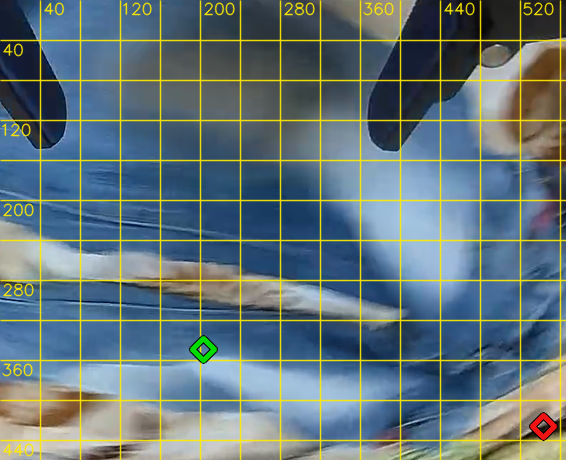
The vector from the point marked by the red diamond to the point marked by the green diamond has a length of 61 cm.
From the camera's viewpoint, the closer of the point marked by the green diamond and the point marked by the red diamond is the point marked by the green diamond.
